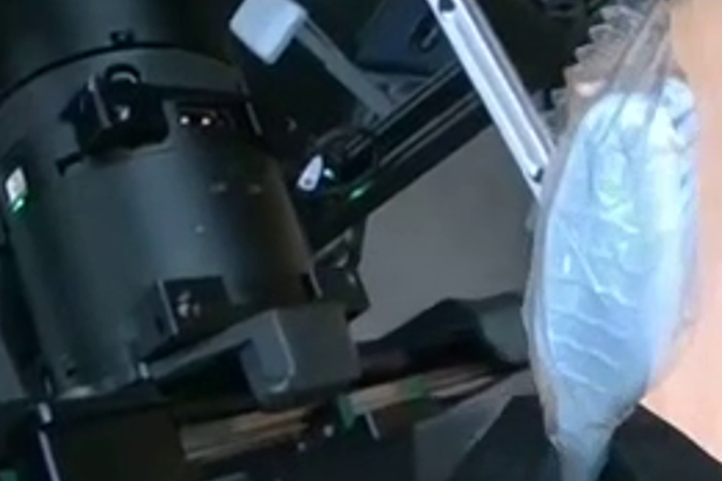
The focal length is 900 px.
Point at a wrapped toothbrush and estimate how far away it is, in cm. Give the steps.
Pixel: (615, 250)
Endpoints: (531, 356), (663, 372)
Apparent size = sqrt((663 - 531)^2 + (372 - 356)^2) = 133 px
Real size ≈ 1.4 cm
Depth = focal length * real size / apparent size = 900 * 1.4 / 133 = 9.5 cm
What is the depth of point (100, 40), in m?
0.174
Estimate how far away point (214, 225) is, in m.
0.169
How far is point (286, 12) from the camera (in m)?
1.410
